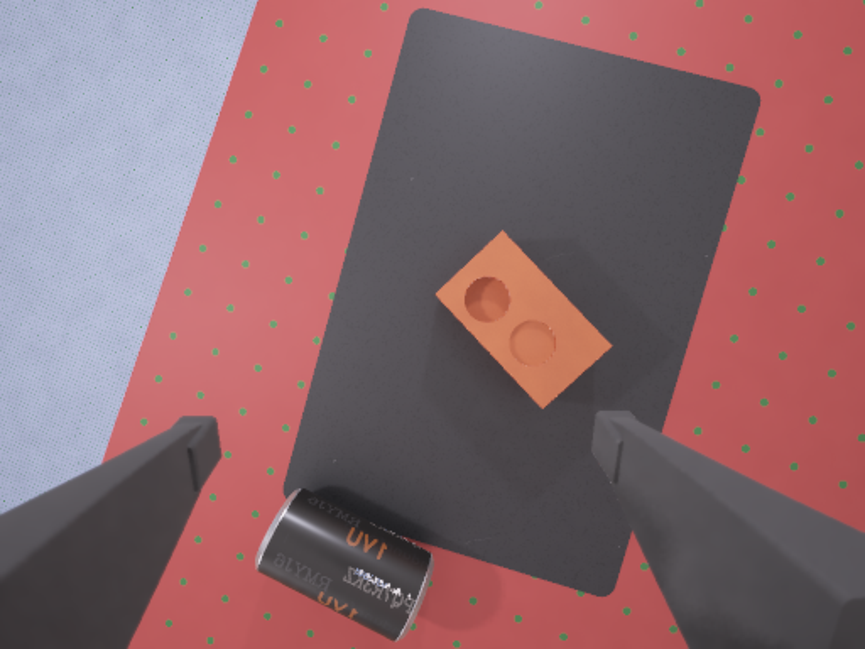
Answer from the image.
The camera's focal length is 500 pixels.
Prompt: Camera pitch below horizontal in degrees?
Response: 86 degrees

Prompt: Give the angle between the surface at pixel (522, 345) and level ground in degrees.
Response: 0 degrees

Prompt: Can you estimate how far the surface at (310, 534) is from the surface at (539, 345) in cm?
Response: 21.4 cm

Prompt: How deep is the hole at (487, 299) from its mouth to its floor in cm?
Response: 1.2 cm

